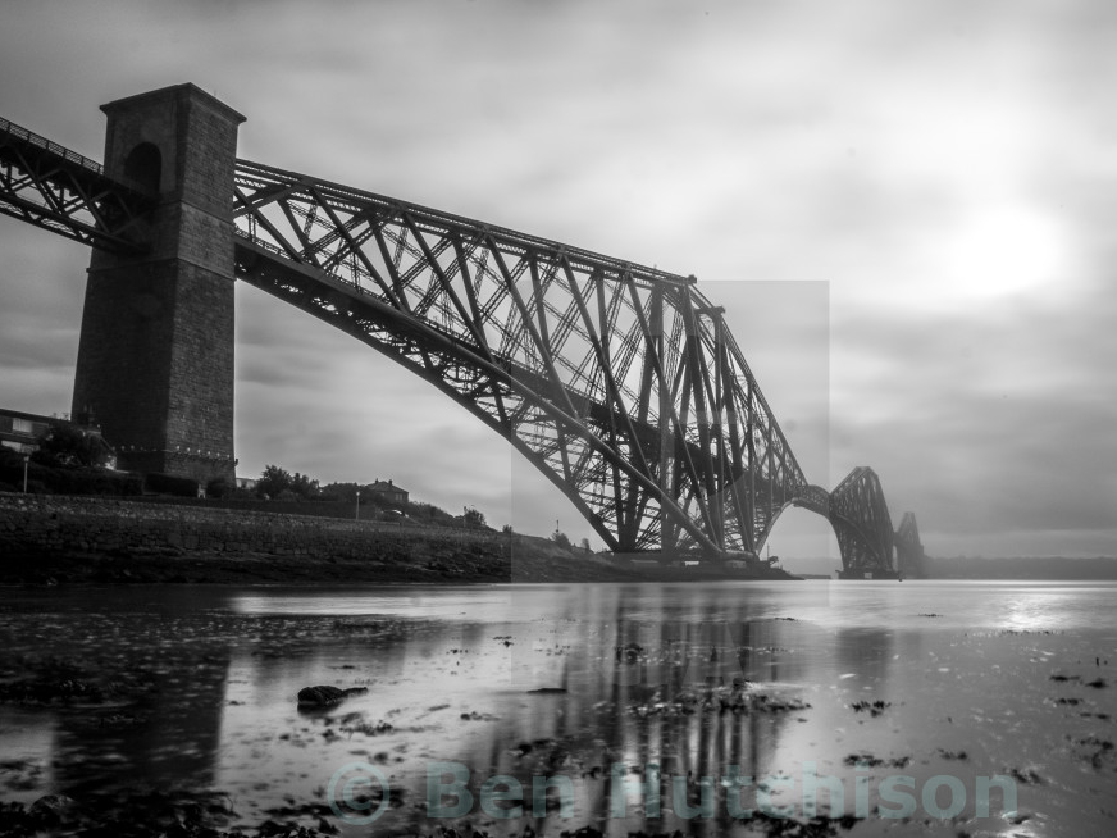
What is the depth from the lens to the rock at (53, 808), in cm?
479.3
